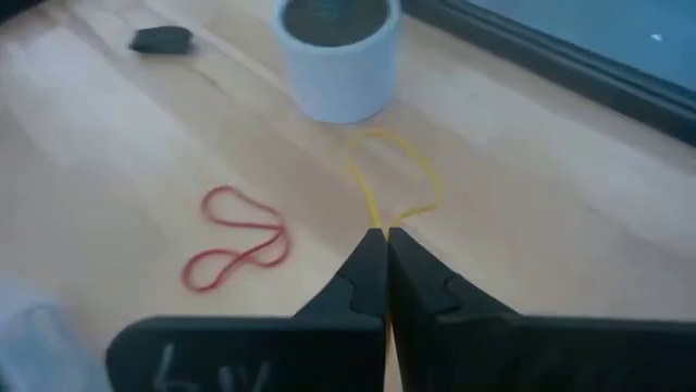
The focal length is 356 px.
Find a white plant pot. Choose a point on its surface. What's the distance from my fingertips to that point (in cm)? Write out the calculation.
Where the fingertips would meet: at (382, 257), depth ≈ 10.9 cm
White plant pot: at (335, 59), depth ≈ 24.2 cm
Ahead = object depth - fingertip depth = 24.2 - 10.9 = 13.3 cm
Right of the fingertips ≈ -1.9 cm
Down from the fingertips ≈ -11.2 cm
Straight-line distance = sqrt(ahead^2 + right^2 + down^2) = sqrt(13.3^2 + (-1.9)^2 + (-11.2)^2) = 17.5 cm
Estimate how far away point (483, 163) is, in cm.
27.4
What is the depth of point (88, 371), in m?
0.213
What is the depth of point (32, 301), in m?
0.238
